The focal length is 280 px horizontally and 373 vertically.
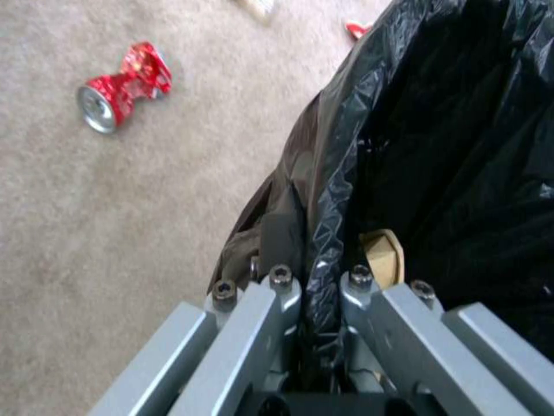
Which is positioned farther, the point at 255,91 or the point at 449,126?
the point at 255,91

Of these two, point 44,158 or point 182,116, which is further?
point 182,116

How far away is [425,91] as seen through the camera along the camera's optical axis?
156 mm

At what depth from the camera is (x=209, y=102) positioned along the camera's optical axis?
480 millimetres

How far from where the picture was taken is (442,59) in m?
0.141

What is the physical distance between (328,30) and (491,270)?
61.0 centimetres

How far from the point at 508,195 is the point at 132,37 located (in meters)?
0.508

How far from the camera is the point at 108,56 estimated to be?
424 mm

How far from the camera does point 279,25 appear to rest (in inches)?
24.15

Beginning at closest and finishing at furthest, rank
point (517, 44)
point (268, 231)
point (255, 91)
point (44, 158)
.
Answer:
1. point (268, 231)
2. point (517, 44)
3. point (44, 158)
4. point (255, 91)

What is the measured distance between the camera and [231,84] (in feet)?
1.677

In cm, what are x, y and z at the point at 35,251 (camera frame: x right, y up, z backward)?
(-27.7, -3.9, -32.0)

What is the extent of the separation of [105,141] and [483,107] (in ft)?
1.388

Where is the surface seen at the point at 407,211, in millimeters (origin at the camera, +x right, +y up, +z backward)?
(95, -3, -205)

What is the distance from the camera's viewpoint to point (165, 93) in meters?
0.448

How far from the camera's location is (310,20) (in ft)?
2.188

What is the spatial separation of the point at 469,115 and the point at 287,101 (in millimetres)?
422

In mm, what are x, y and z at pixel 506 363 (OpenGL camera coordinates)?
(56, -29, -68)

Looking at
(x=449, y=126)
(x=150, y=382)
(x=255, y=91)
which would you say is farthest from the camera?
(x=255, y=91)

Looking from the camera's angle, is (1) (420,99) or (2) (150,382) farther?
(1) (420,99)

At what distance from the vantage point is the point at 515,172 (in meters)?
0.170

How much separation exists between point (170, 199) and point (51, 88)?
0.621 ft

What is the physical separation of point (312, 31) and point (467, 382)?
0.688 metres
